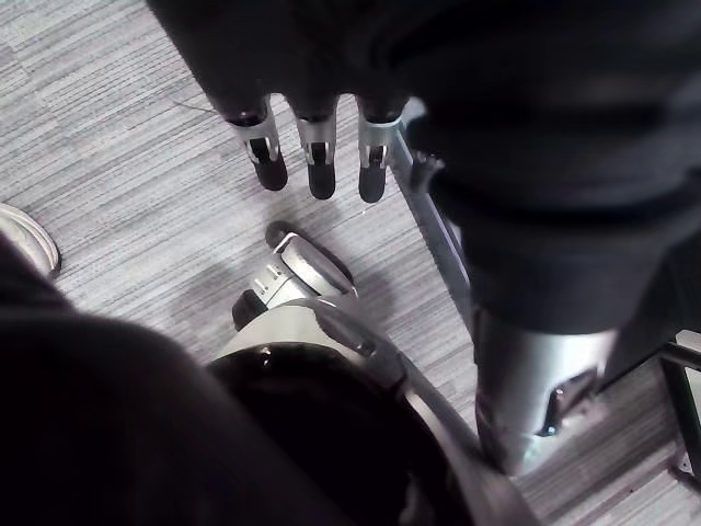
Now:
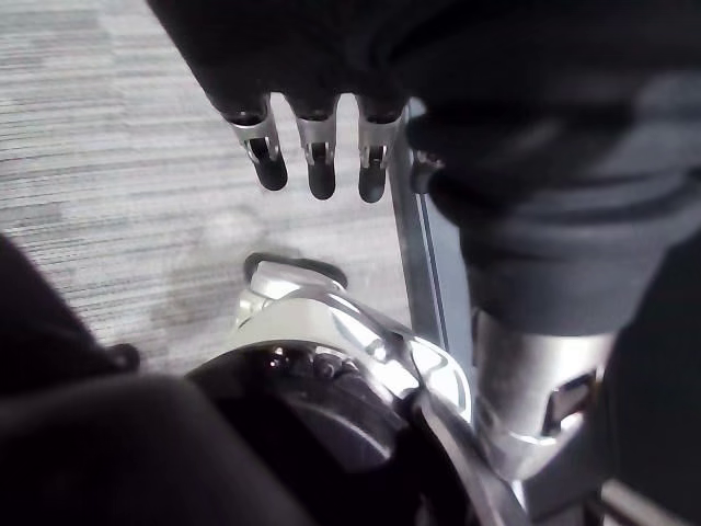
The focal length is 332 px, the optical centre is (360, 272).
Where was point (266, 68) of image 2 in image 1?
on the gripper
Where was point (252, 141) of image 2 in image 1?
on the gripper
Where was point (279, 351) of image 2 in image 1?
moved
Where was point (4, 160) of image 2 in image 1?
out of view
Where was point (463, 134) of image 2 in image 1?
on the gripper
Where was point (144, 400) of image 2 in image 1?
on the gripper
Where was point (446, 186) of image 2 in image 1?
on the gripper
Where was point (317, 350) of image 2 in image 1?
moved
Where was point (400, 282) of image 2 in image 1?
hidden
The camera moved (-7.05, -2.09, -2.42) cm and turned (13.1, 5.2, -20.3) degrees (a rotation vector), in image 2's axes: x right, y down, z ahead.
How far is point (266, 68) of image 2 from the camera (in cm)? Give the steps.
Match in image 1: it moves with the camera, so can't triangulate
Estimated depth ~ 8.7 cm
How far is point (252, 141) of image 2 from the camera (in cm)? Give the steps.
Match in image 1: it moves with the camera, so can't triangulate
Estimated depth ~ 14.7 cm
